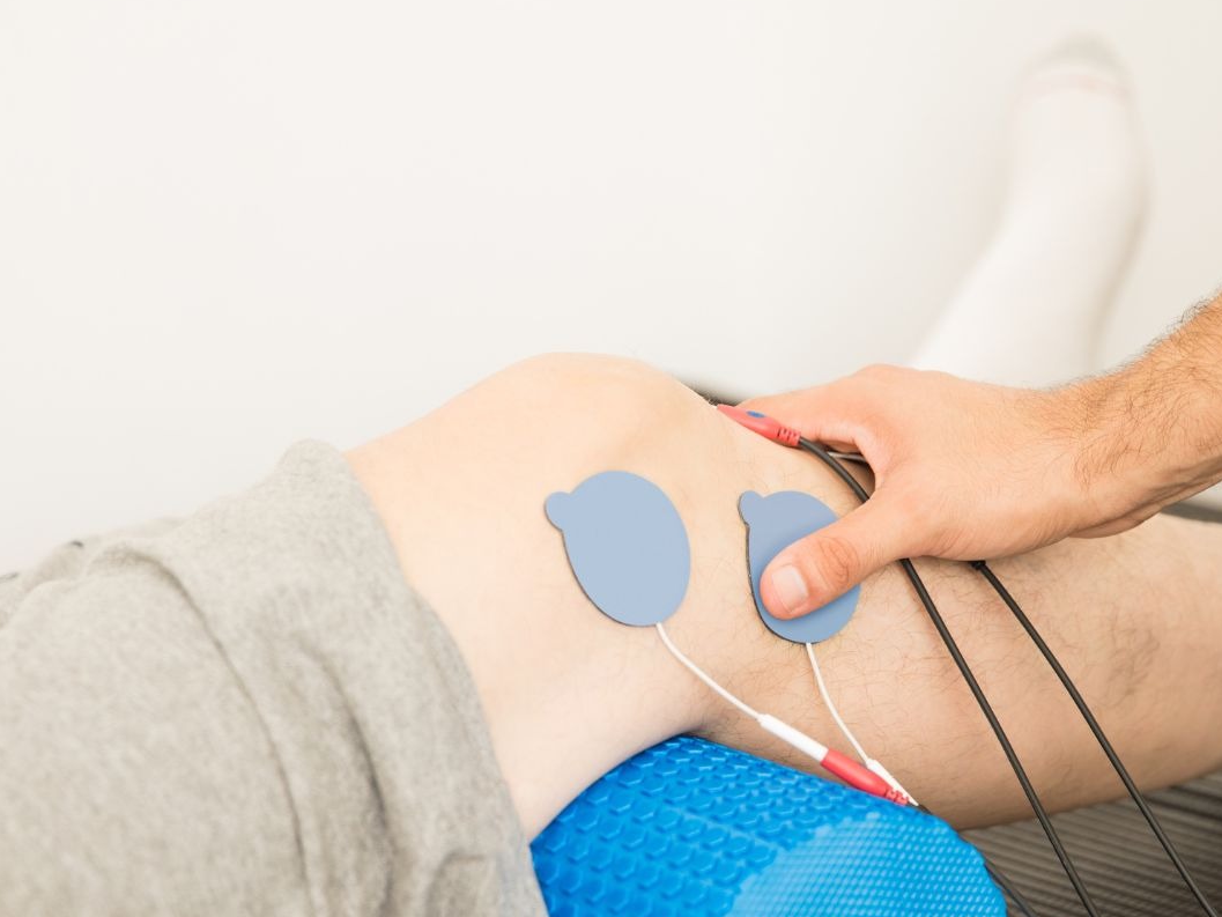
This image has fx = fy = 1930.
Operator: distance from camera to the white electrode lead wire at pixel (846,725)?
Robot: It's about 65.6cm away.
